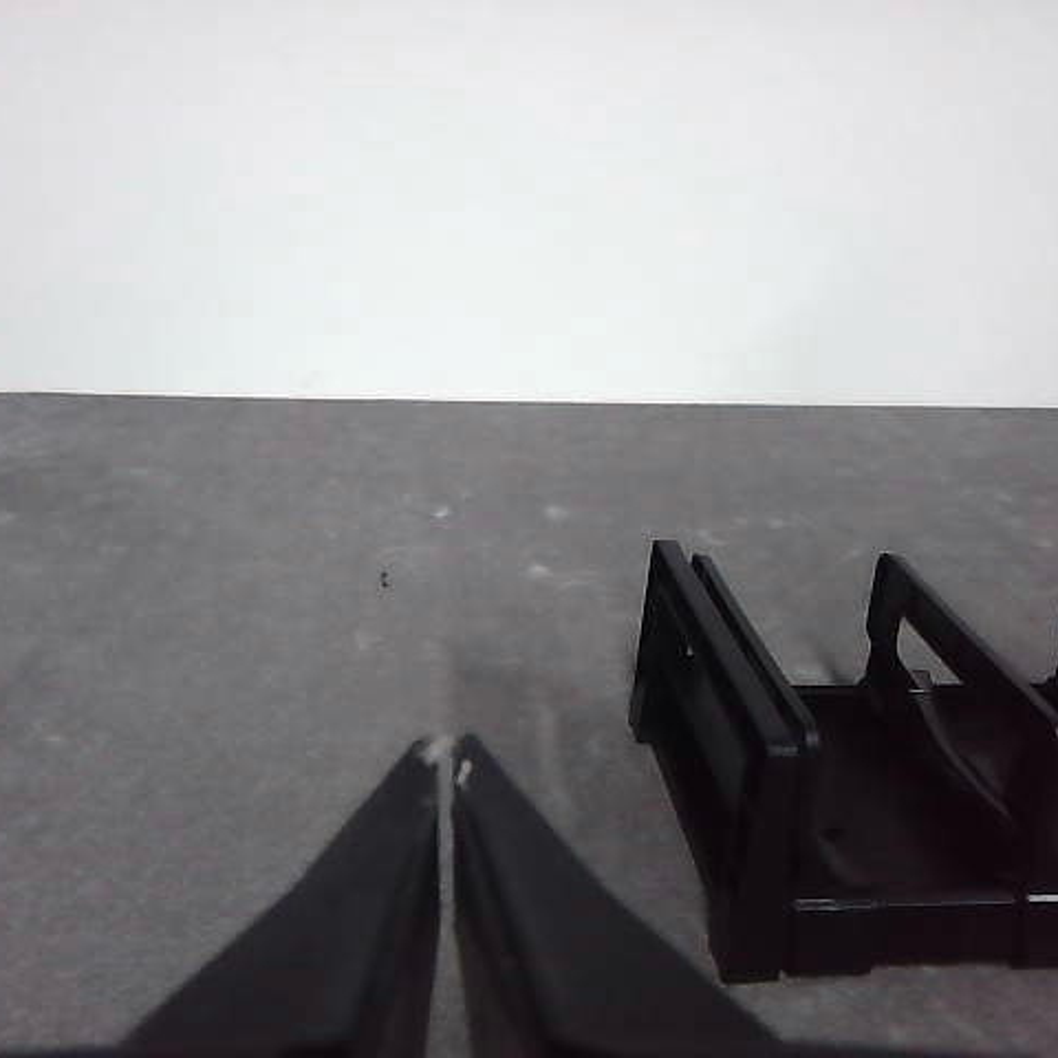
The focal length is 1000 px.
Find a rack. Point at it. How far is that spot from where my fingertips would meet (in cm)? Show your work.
Where the fingertips would meet: pixel (454, 770), depth: about 12.3 cm
Rack: pixel (871, 772), depth: about 35.0 cm
Forward = object depth - fingertip depth = 35.0 - 12.3 = 22.7 cm
Right of the fingertips: about 14.7 cm
Down from the fingertips: about 5.5 cm
Total distance = sqrt(forward^2 + right^2 + down^2) = sqrt(22.7^2 + 14.7^2 + 5.5^2) = 27.6 cm
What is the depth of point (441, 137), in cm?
67.4
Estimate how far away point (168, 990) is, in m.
0.271
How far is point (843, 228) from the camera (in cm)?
70.0
